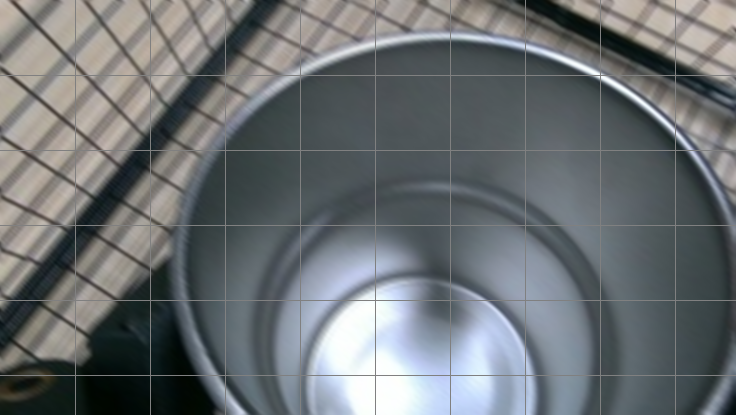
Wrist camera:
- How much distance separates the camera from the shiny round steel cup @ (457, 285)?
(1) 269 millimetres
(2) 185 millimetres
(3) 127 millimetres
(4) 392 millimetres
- 3
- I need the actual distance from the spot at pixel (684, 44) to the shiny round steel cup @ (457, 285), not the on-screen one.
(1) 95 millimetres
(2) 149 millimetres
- 2
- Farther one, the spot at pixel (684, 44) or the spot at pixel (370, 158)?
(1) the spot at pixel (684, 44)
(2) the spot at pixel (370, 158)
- 1
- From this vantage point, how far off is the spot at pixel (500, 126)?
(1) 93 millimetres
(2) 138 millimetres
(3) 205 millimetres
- 1
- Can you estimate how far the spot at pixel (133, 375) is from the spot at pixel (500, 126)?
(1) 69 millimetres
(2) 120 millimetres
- 1
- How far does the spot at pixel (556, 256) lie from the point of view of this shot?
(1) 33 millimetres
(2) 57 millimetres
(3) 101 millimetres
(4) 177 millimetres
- 3
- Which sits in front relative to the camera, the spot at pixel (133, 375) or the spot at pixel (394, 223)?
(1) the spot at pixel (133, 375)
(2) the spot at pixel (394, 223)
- 1
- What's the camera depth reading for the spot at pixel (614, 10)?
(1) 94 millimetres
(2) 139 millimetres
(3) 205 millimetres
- 3
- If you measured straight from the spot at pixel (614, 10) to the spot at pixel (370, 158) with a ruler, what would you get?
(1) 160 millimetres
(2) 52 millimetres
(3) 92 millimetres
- 1
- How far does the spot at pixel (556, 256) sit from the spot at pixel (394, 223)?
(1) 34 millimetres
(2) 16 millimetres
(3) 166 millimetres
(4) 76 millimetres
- 1
